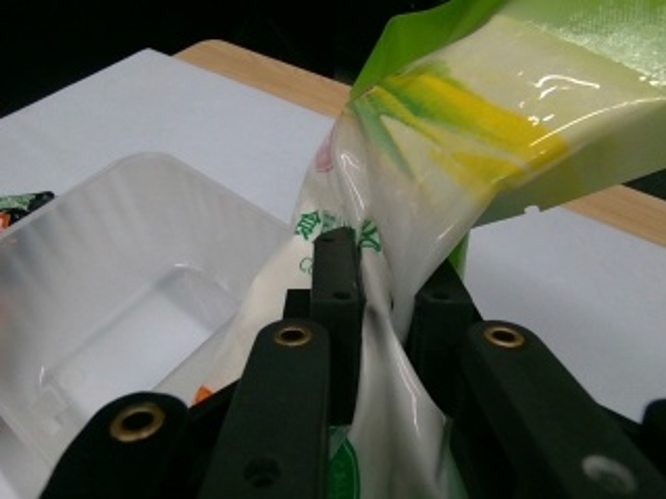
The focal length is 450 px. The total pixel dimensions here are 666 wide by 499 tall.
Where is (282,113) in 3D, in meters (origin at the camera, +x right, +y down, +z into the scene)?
(-0.051, -0.135, 0.449)

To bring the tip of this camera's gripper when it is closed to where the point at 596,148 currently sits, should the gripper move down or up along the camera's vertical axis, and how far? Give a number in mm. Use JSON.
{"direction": "up", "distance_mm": 26}

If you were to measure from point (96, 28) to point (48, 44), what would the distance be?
0.455ft

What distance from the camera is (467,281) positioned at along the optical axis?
12.16 inches

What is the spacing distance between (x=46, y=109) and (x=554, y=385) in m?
0.55

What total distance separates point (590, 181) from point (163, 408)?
0.09m

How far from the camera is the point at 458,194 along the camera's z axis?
0.302ft

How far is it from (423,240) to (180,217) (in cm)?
22.5

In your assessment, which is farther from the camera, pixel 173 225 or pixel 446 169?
pixel 173 225

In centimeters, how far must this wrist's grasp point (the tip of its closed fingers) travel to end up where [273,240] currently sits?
12.7

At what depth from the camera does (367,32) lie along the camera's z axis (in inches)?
57.77

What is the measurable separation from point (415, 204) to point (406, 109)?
0.102ft

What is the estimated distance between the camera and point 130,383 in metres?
0.27

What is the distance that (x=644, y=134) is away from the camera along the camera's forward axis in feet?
0.27

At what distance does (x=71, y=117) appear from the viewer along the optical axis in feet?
1.50

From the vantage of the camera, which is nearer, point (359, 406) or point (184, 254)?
point (359, 406)

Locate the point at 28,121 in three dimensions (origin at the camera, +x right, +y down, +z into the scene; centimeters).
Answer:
(-30.9, -13.0, 45.5)

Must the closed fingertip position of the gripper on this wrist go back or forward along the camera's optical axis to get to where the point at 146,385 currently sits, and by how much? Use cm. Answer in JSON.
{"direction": "forward", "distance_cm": 15.2}

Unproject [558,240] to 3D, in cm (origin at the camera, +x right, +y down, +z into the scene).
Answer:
(16.6, -0.7, 33.1)

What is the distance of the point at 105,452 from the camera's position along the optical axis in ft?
0.17

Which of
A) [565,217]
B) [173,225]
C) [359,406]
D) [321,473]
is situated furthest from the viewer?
[565,217]

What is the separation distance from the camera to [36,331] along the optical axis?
0.852 ft

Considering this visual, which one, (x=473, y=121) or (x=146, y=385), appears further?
(x=146, y=385)

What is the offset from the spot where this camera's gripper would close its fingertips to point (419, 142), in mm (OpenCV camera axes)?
(12, -31, -7)

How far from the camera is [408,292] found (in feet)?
0.30

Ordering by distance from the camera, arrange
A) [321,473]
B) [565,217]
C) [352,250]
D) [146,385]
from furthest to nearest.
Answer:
1. [565,217]
2. [146,385]
3. [352,250]
4. [321,473]

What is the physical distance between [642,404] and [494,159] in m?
0.24
